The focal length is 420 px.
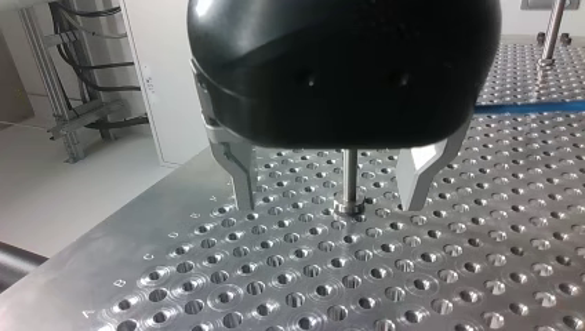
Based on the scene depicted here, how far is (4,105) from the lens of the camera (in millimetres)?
2174

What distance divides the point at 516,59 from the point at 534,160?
274mm

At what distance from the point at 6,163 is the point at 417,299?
7.145 ft

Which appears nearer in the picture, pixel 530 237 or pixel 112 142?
pixel 530 237

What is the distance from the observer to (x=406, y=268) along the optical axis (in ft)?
0.677

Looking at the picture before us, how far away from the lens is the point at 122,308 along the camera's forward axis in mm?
190

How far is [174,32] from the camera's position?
4.633ft

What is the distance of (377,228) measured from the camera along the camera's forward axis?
233 millimetres

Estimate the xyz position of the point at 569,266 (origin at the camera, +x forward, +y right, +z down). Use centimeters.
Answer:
(20.0, 12.9, 4.2)

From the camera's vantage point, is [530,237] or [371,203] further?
[371,203]

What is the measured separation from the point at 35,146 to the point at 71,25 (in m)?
0.640

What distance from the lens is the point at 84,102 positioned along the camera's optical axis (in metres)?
1.918

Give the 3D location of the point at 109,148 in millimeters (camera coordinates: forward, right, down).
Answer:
(1952, -870, -141)

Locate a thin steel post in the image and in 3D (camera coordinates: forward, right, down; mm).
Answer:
(351,177), at (239, 31, -1)

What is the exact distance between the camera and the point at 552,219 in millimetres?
231

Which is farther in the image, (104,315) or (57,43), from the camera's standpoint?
(57,43)

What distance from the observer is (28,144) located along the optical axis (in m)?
2.048

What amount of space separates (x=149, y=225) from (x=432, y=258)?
15.8cm
